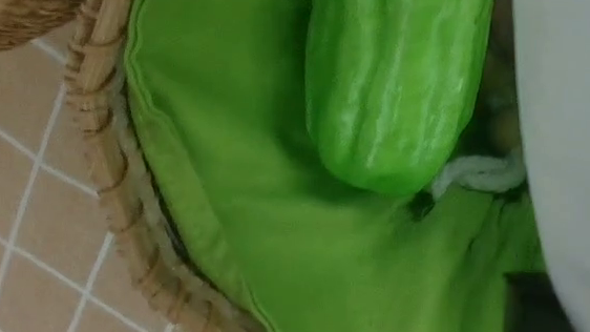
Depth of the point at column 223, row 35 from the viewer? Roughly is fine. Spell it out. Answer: twenty-three centimetres
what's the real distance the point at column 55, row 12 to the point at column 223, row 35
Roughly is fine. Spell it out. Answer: five centimetres
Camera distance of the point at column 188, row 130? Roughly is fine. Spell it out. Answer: twenty-two centimetres
